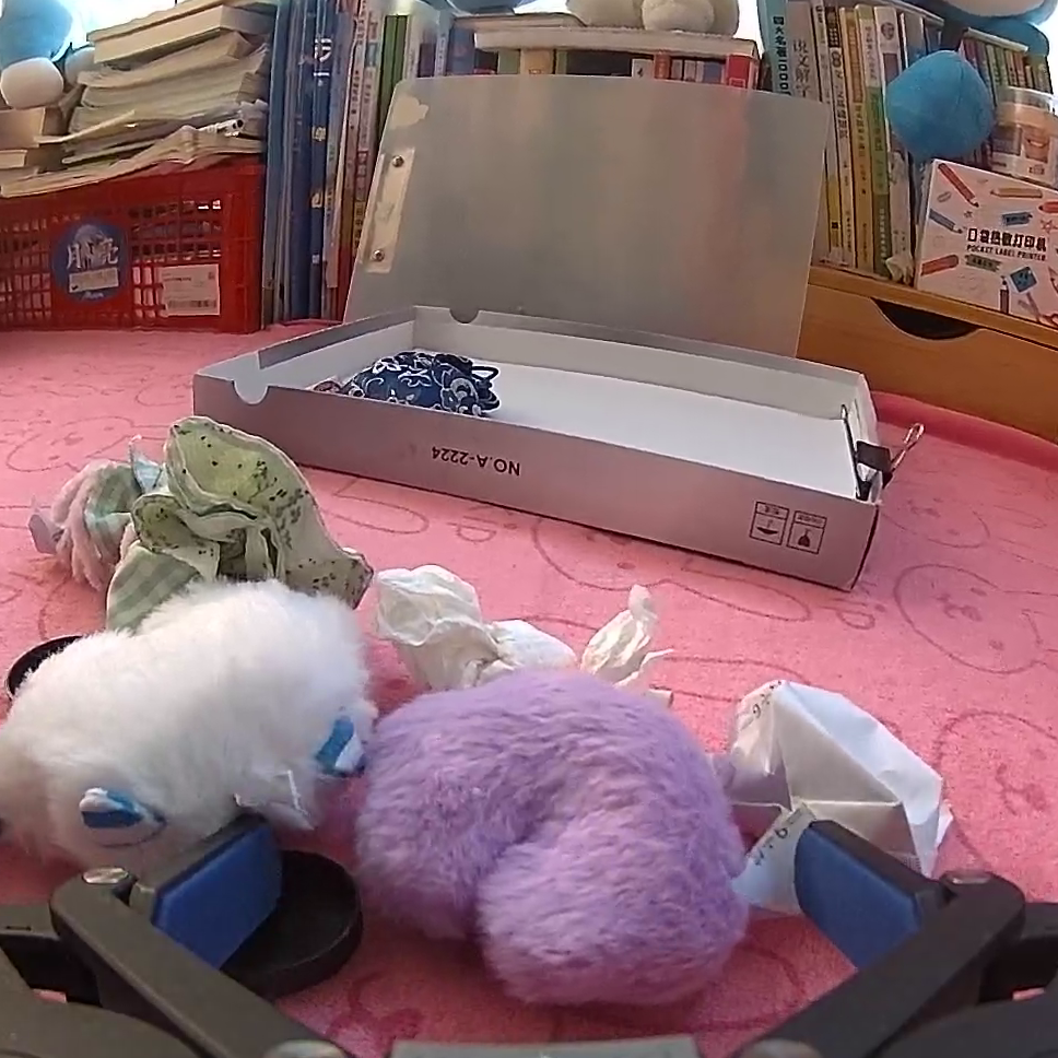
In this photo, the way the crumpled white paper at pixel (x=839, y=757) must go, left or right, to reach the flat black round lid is left.
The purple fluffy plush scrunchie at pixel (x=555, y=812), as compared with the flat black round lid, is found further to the right in the image.
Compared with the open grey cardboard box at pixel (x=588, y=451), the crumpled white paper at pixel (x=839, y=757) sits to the right in the photo.
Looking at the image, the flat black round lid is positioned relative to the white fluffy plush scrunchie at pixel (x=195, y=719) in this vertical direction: down.
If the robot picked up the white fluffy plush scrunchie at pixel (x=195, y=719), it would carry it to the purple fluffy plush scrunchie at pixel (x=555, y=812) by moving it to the right in the frame.
